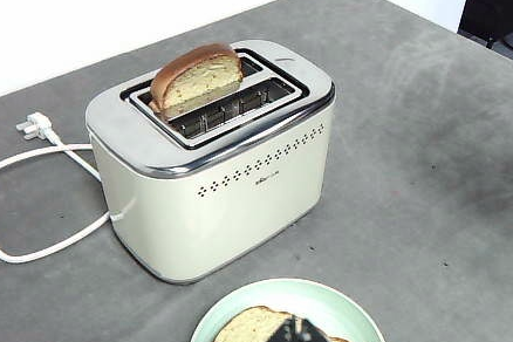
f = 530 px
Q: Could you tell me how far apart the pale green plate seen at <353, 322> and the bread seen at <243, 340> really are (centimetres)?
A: 12.2
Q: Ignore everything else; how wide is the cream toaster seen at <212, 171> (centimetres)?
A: 27.1
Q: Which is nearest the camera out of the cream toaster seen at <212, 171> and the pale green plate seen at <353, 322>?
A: cream toaster
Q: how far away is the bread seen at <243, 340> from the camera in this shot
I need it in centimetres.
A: 53.2
